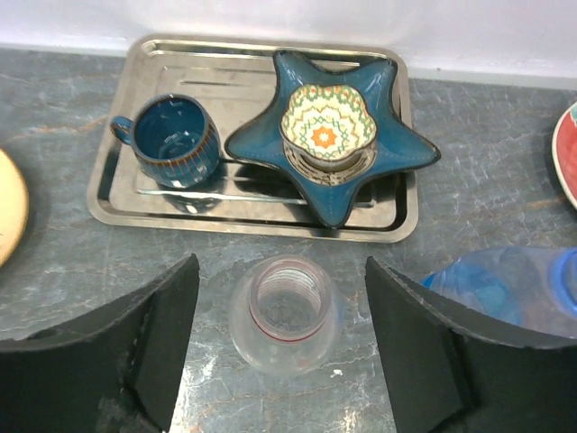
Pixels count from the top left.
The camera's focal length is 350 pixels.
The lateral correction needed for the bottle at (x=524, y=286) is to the right.
